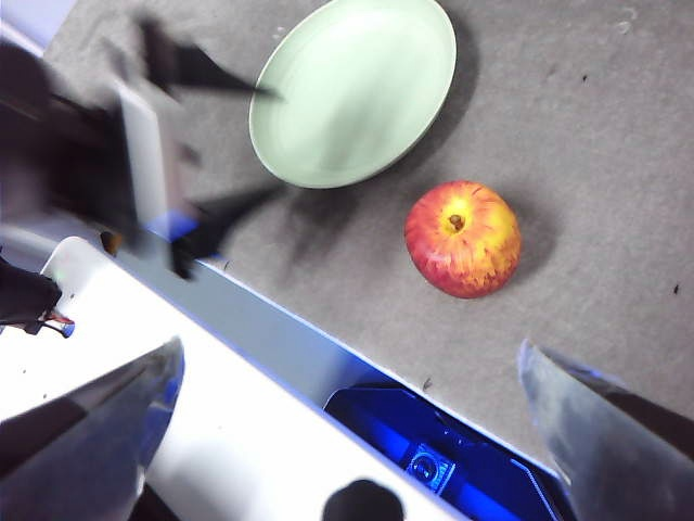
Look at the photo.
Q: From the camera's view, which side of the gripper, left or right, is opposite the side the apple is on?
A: left
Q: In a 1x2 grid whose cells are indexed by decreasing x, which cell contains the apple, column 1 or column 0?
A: column 0
